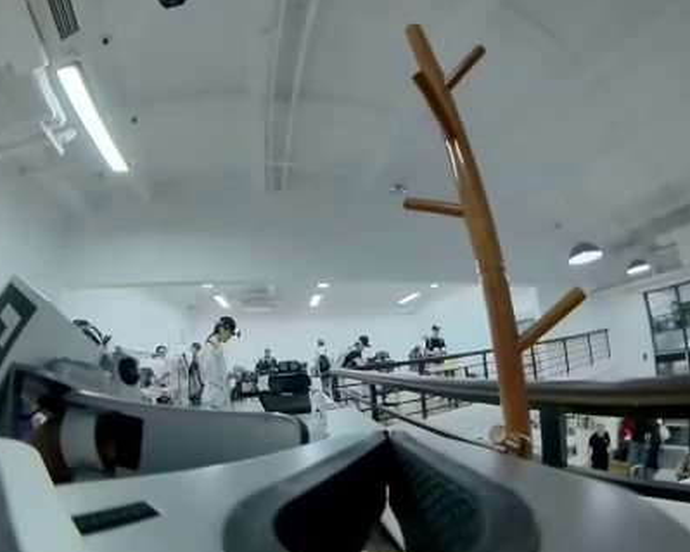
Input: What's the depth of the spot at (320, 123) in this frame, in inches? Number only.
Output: 100.9
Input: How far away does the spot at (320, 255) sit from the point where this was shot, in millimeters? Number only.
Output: 3419
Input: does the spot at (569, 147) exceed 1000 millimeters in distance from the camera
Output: Yes.
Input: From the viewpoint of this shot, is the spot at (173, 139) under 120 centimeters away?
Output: No.
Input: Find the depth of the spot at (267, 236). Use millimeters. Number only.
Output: 3328
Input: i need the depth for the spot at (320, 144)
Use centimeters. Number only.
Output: 280.9
